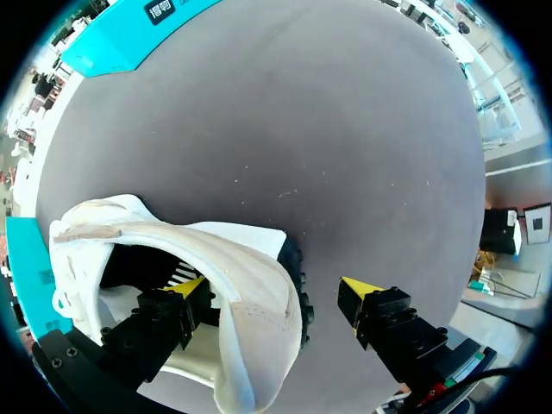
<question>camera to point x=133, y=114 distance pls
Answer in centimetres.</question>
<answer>15.7</answer>
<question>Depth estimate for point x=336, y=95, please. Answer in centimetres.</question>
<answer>16.0</answer>
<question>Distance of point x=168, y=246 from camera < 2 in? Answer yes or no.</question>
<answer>no</answer>
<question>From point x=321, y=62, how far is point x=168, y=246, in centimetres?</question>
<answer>24.2</answer>
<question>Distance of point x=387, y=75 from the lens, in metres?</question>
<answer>0.164</answer>
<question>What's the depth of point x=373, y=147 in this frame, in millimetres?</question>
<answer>158</answer>
